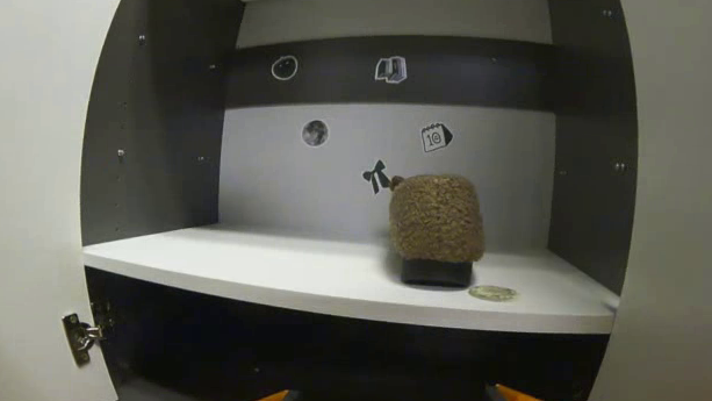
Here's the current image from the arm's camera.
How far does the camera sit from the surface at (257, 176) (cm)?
56.0 centimetres.

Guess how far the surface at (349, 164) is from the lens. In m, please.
0.521 metres.

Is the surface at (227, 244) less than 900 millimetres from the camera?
Yes.

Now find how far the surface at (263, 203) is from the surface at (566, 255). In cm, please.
43.0 centimetres.

